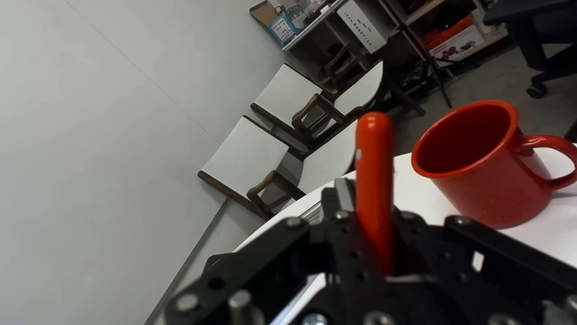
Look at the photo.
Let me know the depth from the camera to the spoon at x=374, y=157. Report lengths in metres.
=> The spoon at x=374, y=157 sits about 0.116m away.
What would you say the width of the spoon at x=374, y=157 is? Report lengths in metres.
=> Around 0.013m across.
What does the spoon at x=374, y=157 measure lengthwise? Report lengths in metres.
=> close to 0.048m
